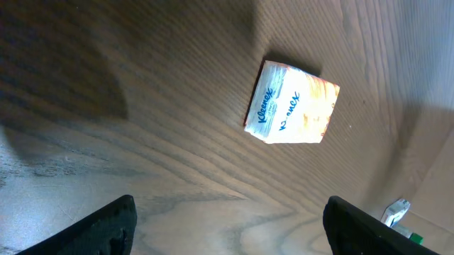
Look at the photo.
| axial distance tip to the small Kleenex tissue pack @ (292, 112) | 3.0 inches |
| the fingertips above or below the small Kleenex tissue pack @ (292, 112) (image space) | below |
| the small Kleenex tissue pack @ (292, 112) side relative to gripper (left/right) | right |
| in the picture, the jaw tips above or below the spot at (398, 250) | above |
